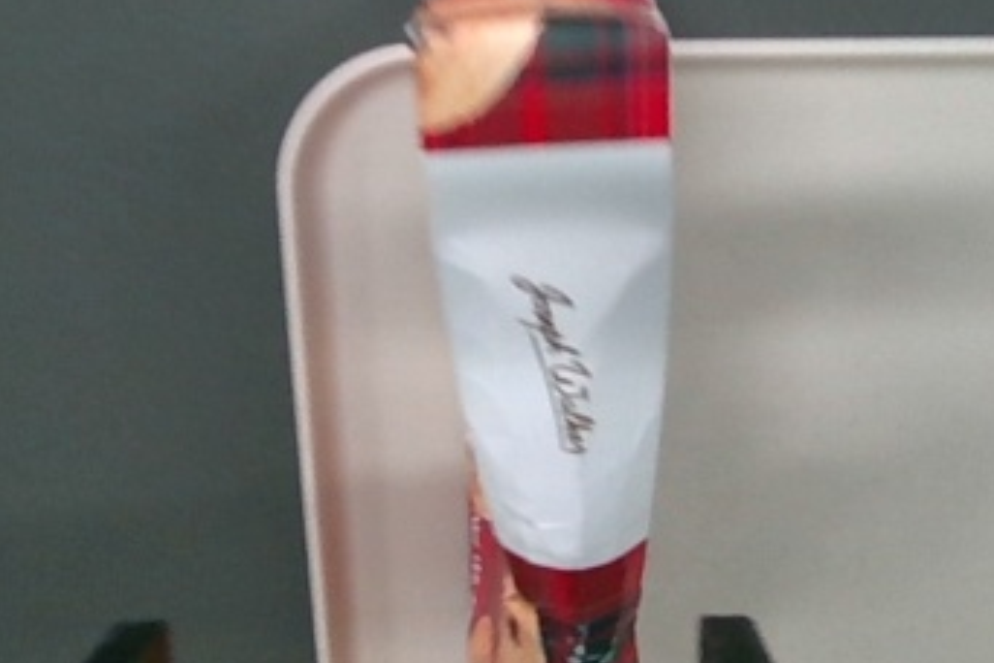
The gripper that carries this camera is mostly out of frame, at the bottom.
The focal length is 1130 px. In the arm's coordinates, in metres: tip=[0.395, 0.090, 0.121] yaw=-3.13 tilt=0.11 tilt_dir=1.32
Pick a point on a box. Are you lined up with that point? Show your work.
Box: pixel (559, 411)
Going straight down, the gripper lands at: (468, 369)
Offset right in the image ~ 0.020 m
Offset up in the image ~ 0.026 m, after correcting for the viewing angle (in raw pixels, the point is below the landing spot)
Image right, in the arm's axes = (cos(yaw), sin(yaw)) = (cos(-3.13), sin(-3.13)) = (-1.000, -0.012)
Image up, in the arm's axes = (-sin(yaw), cos(yaw)) = (0.012, -1.000)
Move = offset right * image right + offset up * image up = 0.020 * (-1.000, -0.012) + 0.026 * (0.012, -1.000) = (-0.020, -0.026) m
Target = tip + move = (0.395, 0.090) + (-0.020, -0.026) = (0.375, 0.064) m
Distance to move = sqrt((-0.020)**2 + (-0.026)**2) = 0.033 m
Lined up (within 0.02 m)? 0.033 >= 0.02, so no
